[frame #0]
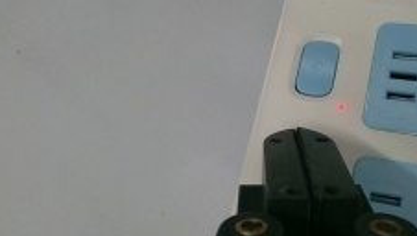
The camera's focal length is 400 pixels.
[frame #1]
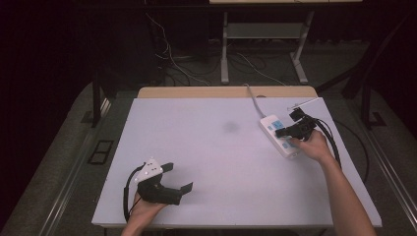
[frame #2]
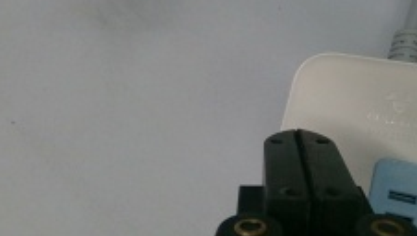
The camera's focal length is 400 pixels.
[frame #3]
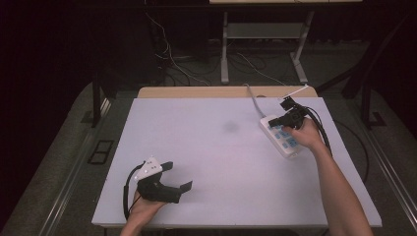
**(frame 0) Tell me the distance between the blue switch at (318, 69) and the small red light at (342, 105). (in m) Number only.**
0.014

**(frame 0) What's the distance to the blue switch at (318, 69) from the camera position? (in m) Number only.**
0.117

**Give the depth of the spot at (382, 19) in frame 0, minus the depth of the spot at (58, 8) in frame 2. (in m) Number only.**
-0.103

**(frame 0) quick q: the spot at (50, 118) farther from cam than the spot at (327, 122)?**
Yes

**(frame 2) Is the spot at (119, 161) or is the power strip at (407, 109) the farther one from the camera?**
spot at (119, 161)

